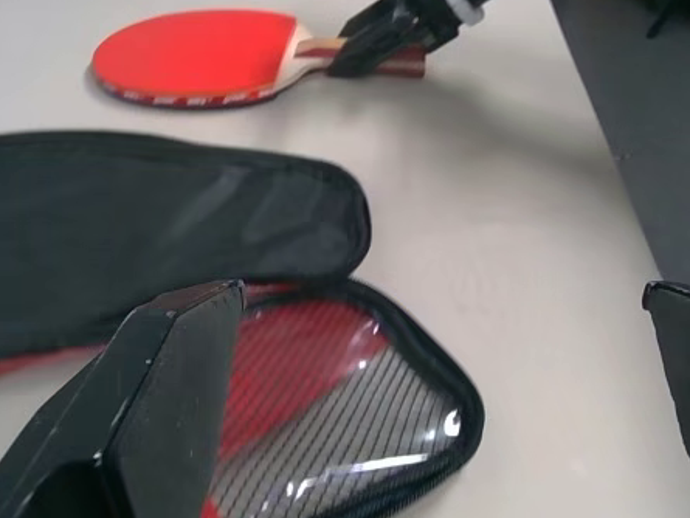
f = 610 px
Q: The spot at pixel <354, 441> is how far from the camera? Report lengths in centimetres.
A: 23 centimetres
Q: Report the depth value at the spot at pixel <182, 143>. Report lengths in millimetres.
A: 379 millimetres
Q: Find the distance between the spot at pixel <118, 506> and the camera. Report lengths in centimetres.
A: 6 centimetres
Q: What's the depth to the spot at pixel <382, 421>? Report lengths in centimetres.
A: 24 centimetres
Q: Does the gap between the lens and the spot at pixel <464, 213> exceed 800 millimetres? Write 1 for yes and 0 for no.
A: 0
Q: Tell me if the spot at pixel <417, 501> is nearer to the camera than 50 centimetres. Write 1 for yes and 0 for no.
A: 1
